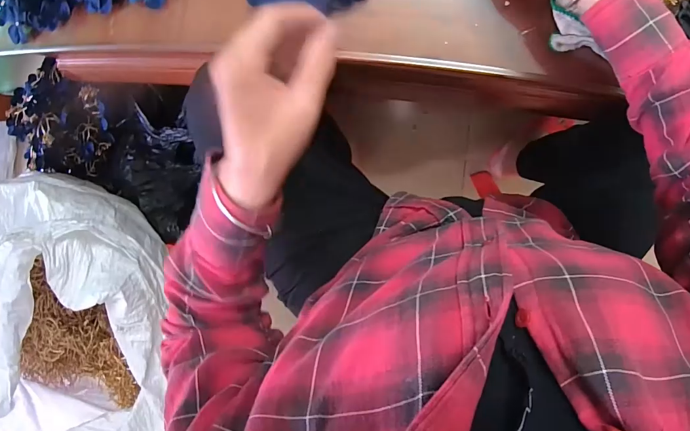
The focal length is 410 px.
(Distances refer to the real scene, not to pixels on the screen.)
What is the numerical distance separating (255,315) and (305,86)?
0.217m

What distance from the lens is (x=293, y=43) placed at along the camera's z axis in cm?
23.7

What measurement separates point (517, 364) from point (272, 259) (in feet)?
1.065

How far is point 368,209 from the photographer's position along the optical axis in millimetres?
458

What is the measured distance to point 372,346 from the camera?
0.227 meters

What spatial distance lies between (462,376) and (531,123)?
764 mm

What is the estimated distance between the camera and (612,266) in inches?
8.61

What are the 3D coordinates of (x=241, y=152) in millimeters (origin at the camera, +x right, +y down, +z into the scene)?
(-68, -38, 253)

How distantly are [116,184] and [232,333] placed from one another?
25.79 inches

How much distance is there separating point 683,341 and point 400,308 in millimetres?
180

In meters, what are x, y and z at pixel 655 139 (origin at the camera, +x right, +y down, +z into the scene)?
(0.240, -0.052, 0.243)

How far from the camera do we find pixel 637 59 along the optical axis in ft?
0.711

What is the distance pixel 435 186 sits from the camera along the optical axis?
2.777ft

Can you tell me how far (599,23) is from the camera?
0.225 meters

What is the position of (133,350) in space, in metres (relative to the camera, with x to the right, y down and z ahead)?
(-0.344, 0.224, 0.557)

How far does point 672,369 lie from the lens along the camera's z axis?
0.502ft

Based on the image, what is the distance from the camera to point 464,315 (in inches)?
8.48
